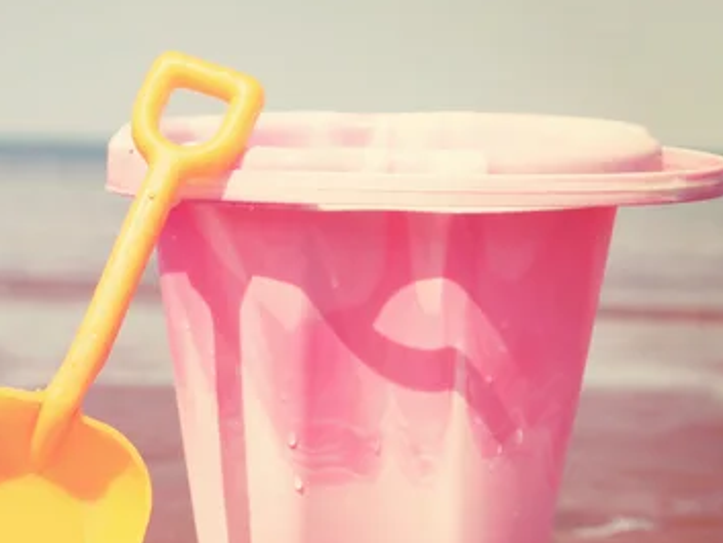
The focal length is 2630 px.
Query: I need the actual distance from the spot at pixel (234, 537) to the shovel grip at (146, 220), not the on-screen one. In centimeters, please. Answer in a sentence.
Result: Going straight from the spot at pixel (234, 537) to the shovel grip at (146, 220) covers 12.1 centimeters.
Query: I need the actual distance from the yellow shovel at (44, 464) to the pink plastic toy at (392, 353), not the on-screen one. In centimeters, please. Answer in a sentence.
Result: Going straight from the yellow shovel at (44, 464) to the pink plastic toy at (392, 353) covers 11.7 centimeters.
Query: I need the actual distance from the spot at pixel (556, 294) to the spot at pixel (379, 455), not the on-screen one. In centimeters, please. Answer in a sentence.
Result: Going straight from the spot at pixel (556, 294) to the spot at pixel (379, 455) covers 7.7 centimeters.
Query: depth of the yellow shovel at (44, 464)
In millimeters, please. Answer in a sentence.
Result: Seen from the camera, the yellow shovel at (44, 464) lies at a depth of 830 millimeters.
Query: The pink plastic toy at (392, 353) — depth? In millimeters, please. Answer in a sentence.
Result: The pink plastic toy at (392, 353) has a depth from the camera of 840 millimeters.
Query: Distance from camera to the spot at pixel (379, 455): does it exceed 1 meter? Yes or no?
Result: No.
